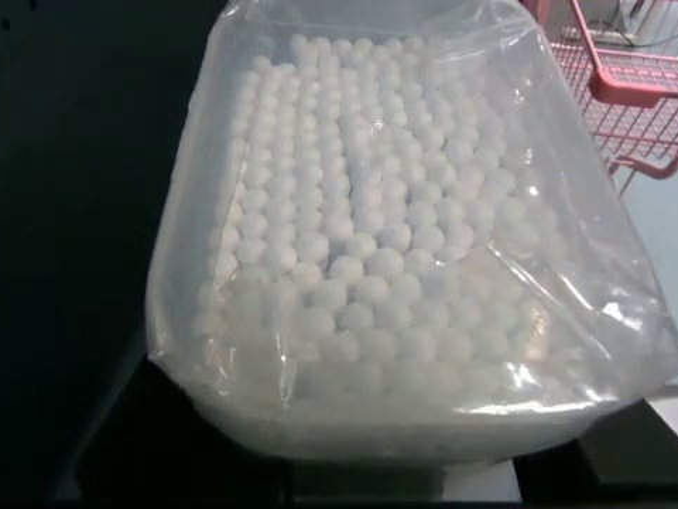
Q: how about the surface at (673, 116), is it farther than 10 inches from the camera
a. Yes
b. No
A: a
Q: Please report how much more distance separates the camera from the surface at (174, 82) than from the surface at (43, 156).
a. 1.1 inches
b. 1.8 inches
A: b
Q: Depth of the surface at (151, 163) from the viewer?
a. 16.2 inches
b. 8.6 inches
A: b
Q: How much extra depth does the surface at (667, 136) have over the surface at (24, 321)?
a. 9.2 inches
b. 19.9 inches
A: b
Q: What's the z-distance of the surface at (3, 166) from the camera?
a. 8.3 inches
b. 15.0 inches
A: a
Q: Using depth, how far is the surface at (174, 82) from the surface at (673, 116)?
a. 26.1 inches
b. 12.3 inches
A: a
